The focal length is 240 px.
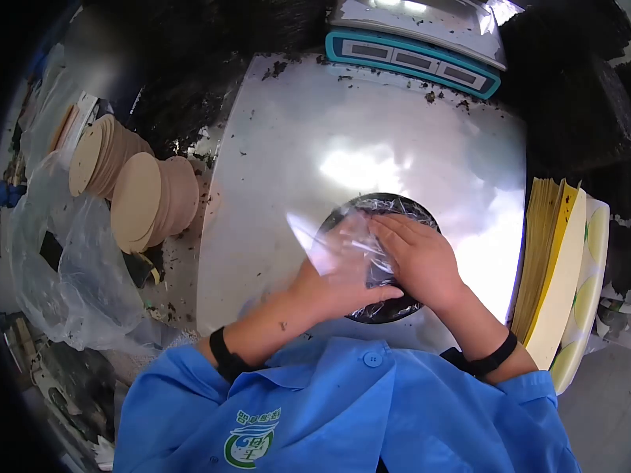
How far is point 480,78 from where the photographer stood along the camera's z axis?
29.5 cm

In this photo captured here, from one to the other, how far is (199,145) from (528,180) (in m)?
0.65

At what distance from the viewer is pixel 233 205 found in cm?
39.5

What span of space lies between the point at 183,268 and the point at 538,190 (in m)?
0.71

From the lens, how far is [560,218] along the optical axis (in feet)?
0.85

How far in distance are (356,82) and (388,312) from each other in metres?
0.38

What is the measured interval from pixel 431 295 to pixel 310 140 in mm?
299

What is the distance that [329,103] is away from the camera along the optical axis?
37.4 centimetres

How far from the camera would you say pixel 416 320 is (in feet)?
1.43

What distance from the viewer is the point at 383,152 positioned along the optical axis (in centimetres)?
36.7

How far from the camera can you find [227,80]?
40.7 centimetres

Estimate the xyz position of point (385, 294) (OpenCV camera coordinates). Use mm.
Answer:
(81, 68, 272)

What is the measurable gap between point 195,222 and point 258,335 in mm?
276

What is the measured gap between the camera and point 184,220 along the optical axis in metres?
0.41

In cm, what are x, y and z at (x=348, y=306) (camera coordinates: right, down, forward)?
(3.7, 8.1, 27.1)

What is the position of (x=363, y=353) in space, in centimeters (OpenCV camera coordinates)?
(5.0, 13.3, 24.8)

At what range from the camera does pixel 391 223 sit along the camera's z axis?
29.5 cm
